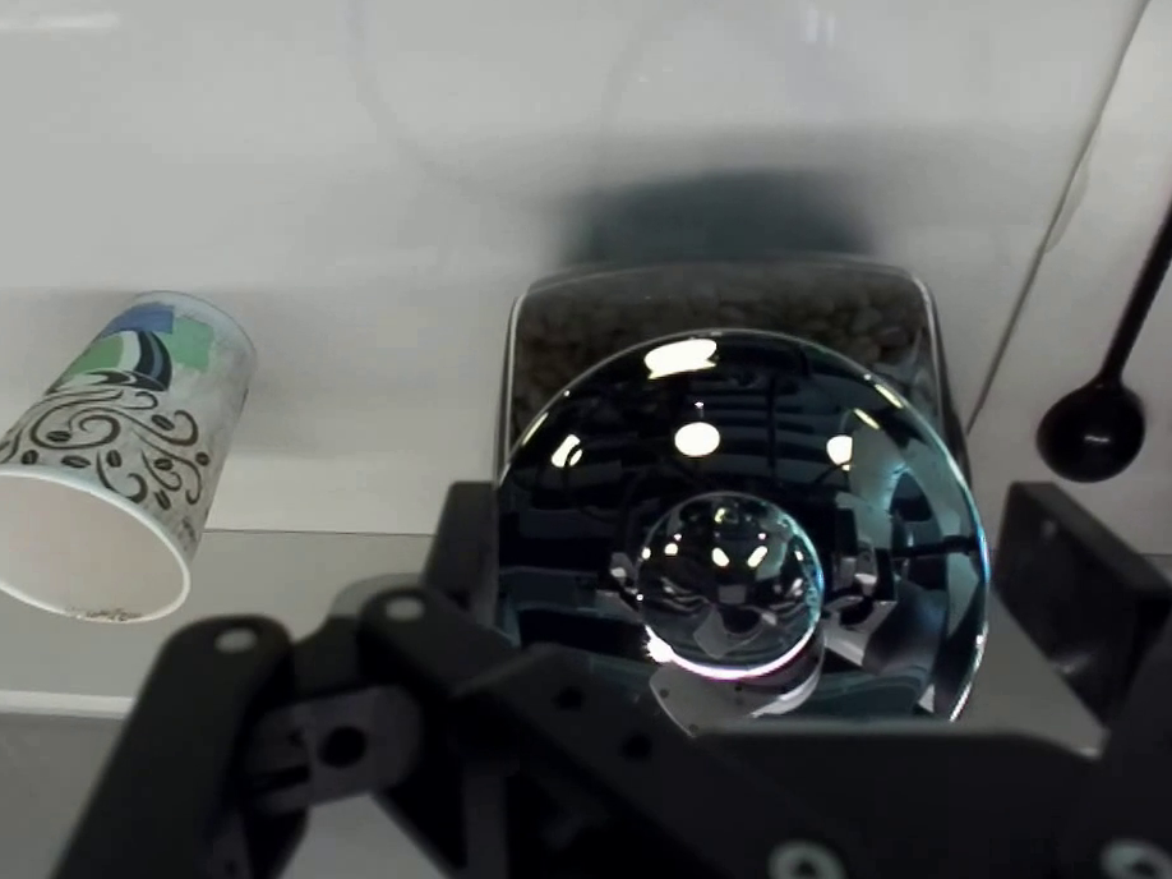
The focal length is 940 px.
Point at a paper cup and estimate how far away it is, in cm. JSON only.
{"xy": [69, 519], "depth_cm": 35.8}
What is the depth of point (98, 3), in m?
0.306
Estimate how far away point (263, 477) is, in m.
0.471
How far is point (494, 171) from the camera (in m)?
0.335
